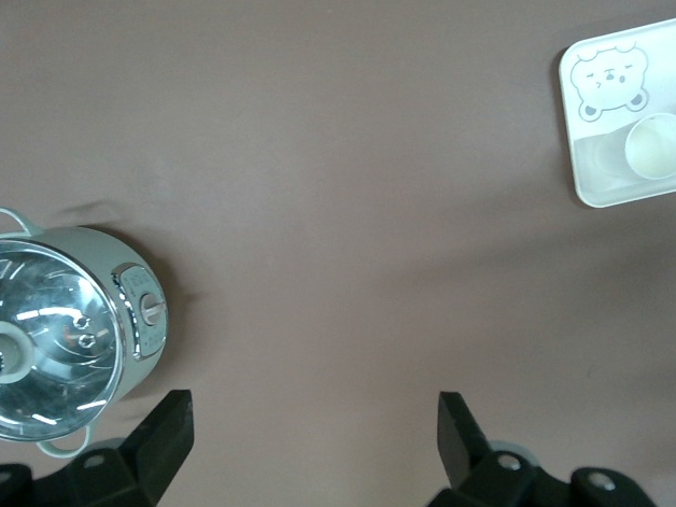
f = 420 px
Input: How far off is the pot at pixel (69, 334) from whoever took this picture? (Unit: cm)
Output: 53.4 cm
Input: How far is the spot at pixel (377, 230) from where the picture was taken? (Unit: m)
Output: 0.586 m
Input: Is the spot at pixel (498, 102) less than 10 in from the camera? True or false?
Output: false
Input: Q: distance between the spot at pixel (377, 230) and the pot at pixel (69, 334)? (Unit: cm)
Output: 42.6 cm
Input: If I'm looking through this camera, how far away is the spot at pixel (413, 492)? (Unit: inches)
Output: 25.2 in
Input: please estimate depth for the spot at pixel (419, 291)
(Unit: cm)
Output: 59.7 cm
